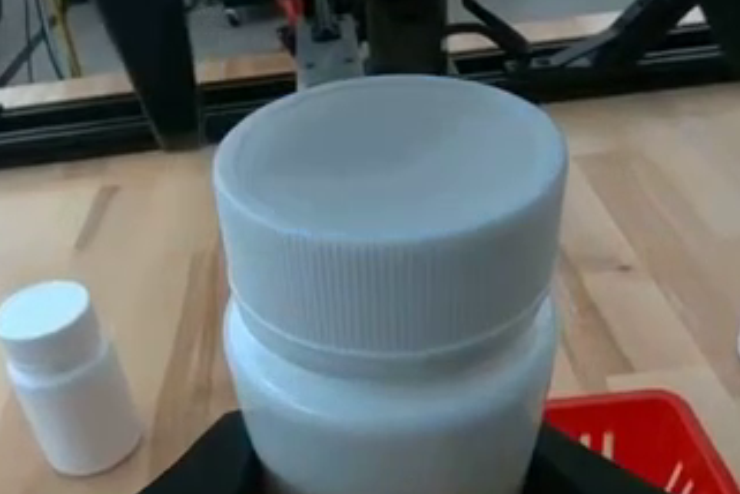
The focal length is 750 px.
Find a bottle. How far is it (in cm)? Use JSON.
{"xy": [390, 176], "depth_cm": 6.9}
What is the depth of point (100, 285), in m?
0.409
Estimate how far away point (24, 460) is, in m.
0.309
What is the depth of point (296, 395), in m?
0.074
